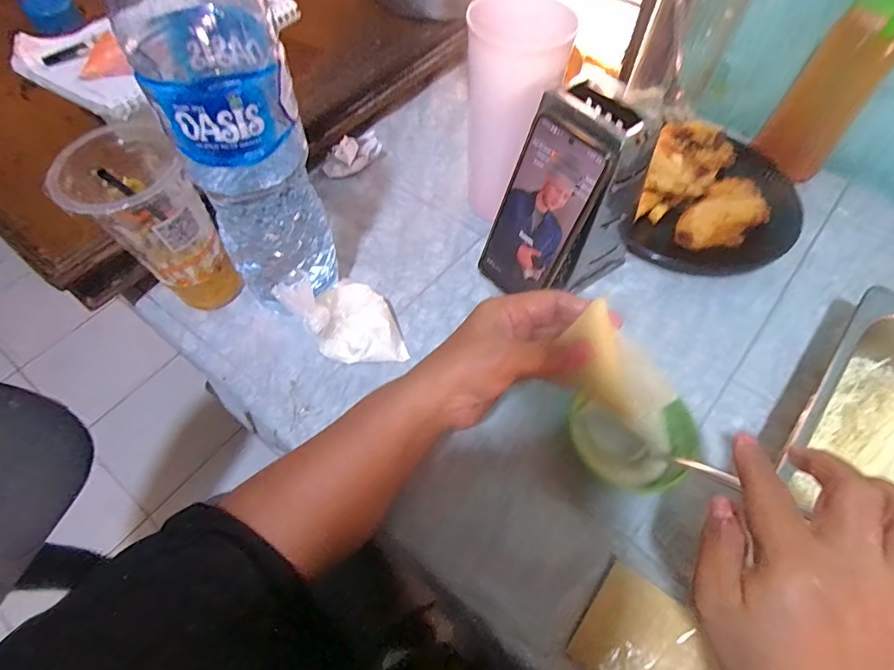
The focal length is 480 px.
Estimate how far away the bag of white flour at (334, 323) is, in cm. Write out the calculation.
Edge pixels: (273, 287), (408, 358)
Actual size parallel to the image plane ≈ 13.3 cm
Apparent size = √((408 − 273)² + (358 − 287)²) = 153 px
Distance = focal length × actual size / apparent size = 480 × 13.3 / 153 = 41.7 cm
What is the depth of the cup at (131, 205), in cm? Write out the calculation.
Edge pixels: (61, 150), (242, 286)
Actual size parallel to the image plane ≈ 19.6 cm
Apparent size = √((242 − 61)² + (286 − 150)²) = 226 px
Distance = focal length × actual size / apparent size = 480 × 19.6 / 226 = 41.6 cm
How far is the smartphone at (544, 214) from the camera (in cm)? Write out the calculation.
Edge pixels: (571, 131), (505, 292)
Actual size parallel to the image plane ≈ 15.2 cm
Apparent size = √((571 − 505)² + (292 − 131)²) = 174 px
Distance = focal length × actual size / apparent size = 480 × 15.2 / 174 = 41.9 cm
